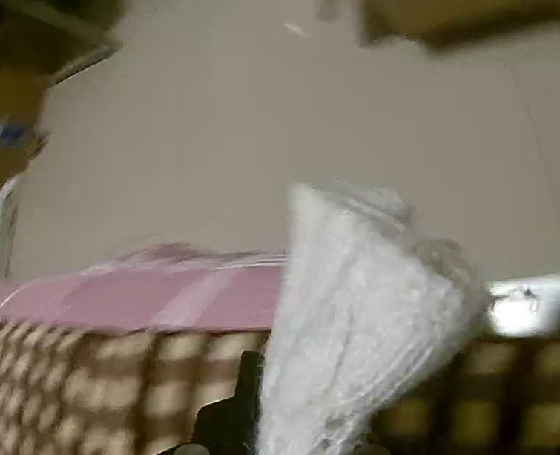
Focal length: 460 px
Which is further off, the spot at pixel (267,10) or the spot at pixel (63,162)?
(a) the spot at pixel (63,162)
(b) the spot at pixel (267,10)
a
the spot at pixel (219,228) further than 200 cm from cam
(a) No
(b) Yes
a
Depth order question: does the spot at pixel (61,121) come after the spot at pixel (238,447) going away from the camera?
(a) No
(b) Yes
b
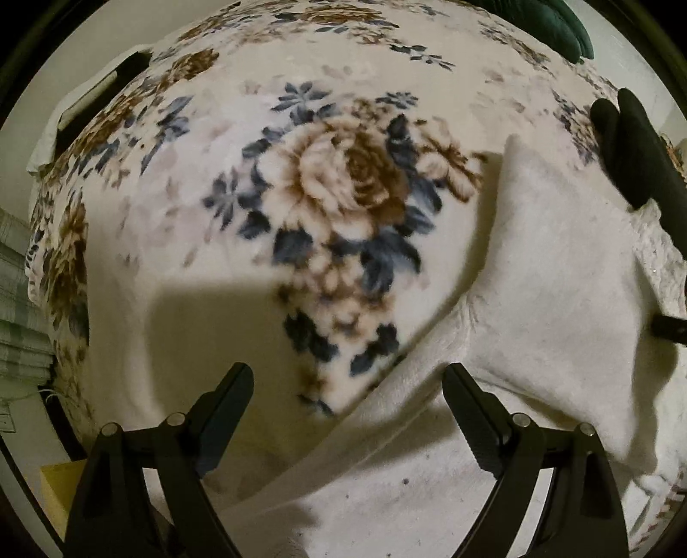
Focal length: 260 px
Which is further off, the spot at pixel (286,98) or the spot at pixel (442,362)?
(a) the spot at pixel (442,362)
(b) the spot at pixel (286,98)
b
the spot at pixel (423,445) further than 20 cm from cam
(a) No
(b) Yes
a
